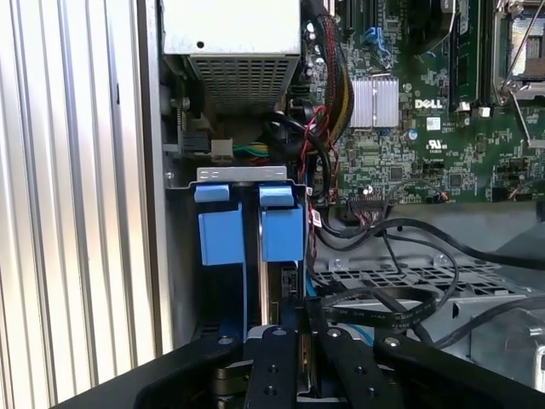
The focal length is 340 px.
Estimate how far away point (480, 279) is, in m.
0.281
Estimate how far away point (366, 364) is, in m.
0.088
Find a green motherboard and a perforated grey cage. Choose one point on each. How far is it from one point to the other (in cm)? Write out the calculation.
Green motherboard: pixel (473, 155), depth ≈ 31.9 cm
Perforated grey cage: pixel (241, 44), depth ≈ 15.2 cm
Gap across the image ≈ 20.7 cm
Depth gap = 31.9 - 15.2 = 16.7 cm
Distance = √(gap across the image² + depth gap²) = √(20.7² + 16.7²) = 26.6 cm
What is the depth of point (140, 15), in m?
0.299
